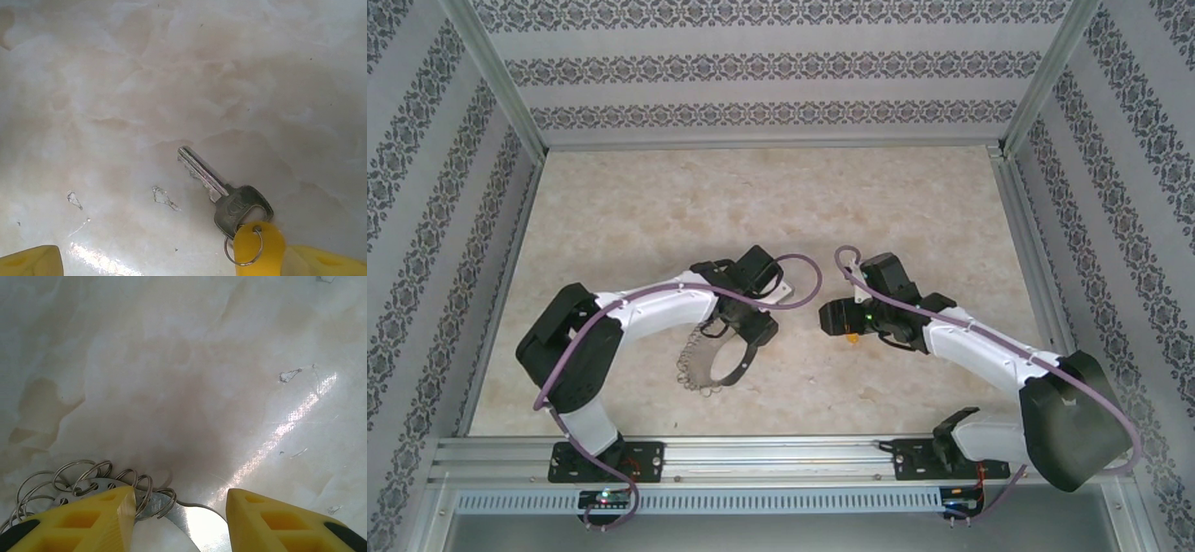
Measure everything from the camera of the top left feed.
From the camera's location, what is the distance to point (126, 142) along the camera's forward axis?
6.56 inches

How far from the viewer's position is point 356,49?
5.45 inches

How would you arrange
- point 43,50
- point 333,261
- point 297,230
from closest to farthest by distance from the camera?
1. point 333,261
2. point 297,230
3. point 43,50

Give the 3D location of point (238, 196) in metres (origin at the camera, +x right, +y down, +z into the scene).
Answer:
(0.025, 0.027, 0.146)

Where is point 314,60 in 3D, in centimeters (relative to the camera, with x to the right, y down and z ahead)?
(5.8, -3.4, 14.3)

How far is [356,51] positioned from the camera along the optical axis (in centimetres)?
13.8

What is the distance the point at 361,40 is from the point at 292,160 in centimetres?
5.8

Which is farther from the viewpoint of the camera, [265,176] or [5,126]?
[5,126]

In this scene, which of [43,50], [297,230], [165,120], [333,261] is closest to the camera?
[333,261]

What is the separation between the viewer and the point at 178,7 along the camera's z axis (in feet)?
0.542

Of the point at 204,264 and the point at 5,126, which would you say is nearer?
the point at 204,264

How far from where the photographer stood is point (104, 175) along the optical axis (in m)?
0.169

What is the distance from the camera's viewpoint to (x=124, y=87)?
0.170 m

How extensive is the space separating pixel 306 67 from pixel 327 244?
76 millimetres

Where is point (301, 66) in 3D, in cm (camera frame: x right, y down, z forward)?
(5.3, -3.2, 14.4)

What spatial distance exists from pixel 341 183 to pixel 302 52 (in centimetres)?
5.9

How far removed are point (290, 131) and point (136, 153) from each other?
7.6cm

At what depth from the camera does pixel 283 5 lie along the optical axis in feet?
0.490

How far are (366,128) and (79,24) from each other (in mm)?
157

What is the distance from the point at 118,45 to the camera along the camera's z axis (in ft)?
0.569

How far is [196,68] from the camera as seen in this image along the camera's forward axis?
0.159 metres

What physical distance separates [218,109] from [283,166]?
40mm

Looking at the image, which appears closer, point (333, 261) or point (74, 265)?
point (333, 261)
